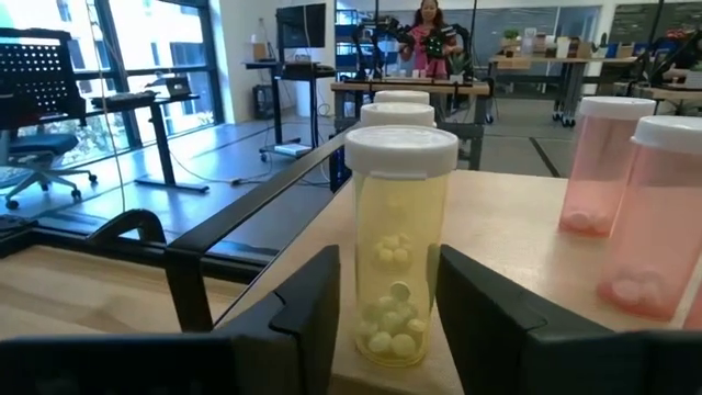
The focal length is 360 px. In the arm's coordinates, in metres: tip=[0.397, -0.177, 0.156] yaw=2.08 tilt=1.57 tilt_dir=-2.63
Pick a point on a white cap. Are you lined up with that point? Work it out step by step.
White cap: at (402, 154)
Spot straight below the gripper: (392, 257)
Offset right in the picture ≈ 0.000 m
Offset up in the picture ≈ -0.021 m (as if seen from straight overhead; perspective puts the point's pixel above the landing spot)
Picture right, in the arm's axes = (cos(yaw), sin(yaw)) = (cos(2.08), sin(2.08)) = (-0.487, 0.873)
Picture up, in the arm's axes = (-sin(yaw), cos(yaw)) = (-0.873, -0.487)
Move = offset right * picture right + offset up * picture up = 0.000 * (-0.487, 0.873) + (-0.021) * (-0.873, -0.487) = (0.018, 0.010) m
Target = tip + move = (0.397, -0.177) + (0.018, 0.010) = (0.415, -0.167) m
Length of the move = sqrt(0.018^2 + 0.010^2) = 0.021 m
Lined up (within 0.02 m)? 0.021 >= 0.02, so no
